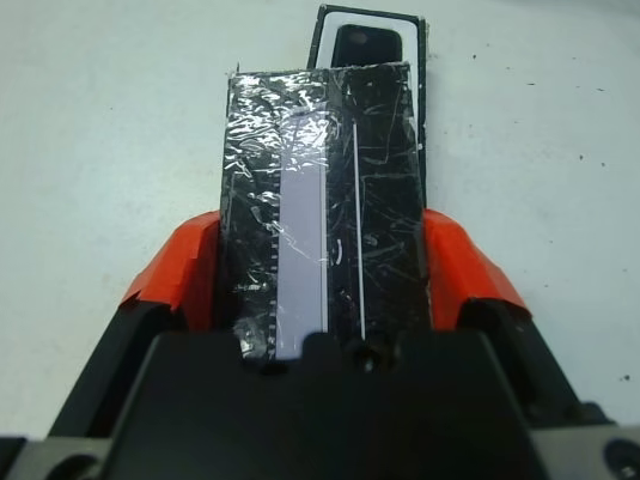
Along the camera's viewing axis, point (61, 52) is 18.1 cm out.
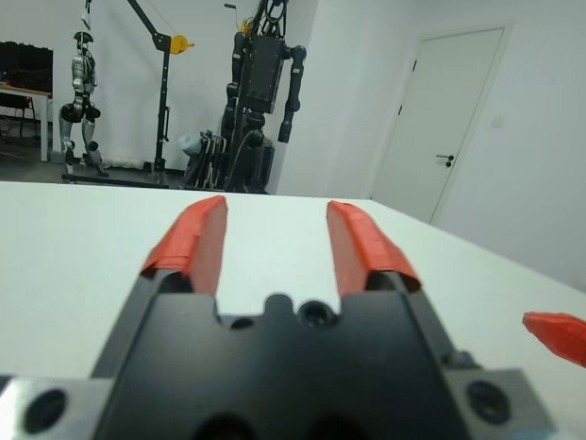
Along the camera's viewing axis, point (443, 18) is 273.4 cm out.
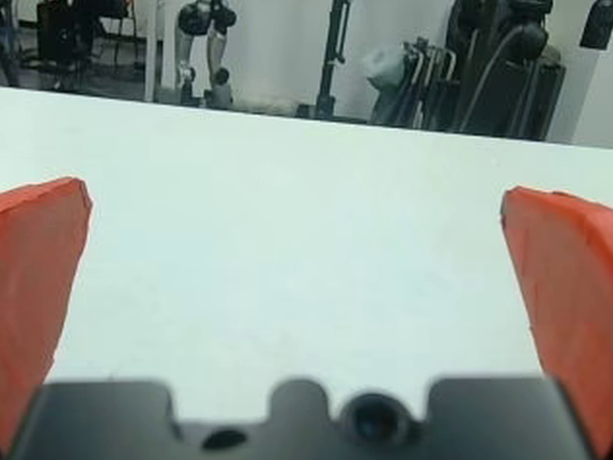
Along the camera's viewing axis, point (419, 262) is 36.5 cm out.
